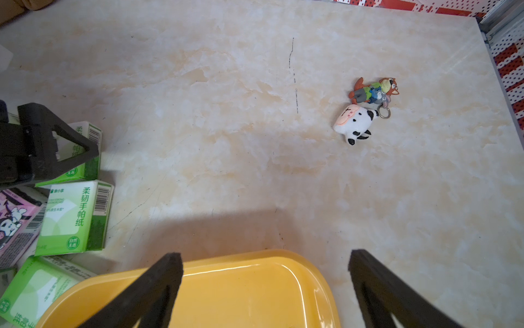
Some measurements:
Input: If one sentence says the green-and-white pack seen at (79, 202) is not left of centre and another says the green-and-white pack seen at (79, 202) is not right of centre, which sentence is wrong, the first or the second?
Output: the first
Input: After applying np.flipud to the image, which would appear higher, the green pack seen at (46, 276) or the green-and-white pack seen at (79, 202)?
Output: the green pack
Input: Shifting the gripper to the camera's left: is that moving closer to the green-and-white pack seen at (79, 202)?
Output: yes
